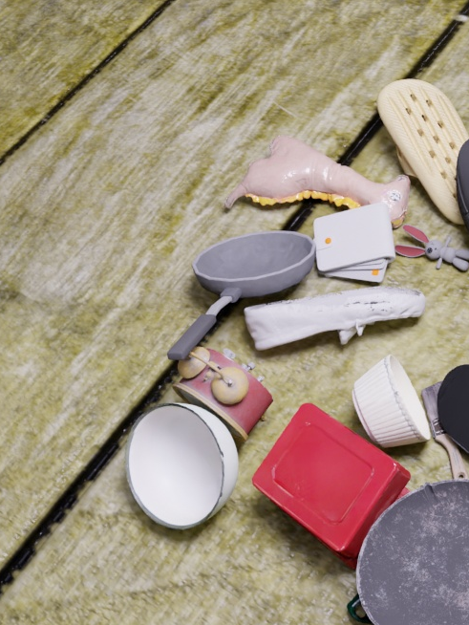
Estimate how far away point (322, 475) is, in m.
0.981
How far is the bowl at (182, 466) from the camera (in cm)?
108.3
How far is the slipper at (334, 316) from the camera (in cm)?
119.6
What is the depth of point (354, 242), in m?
1.248
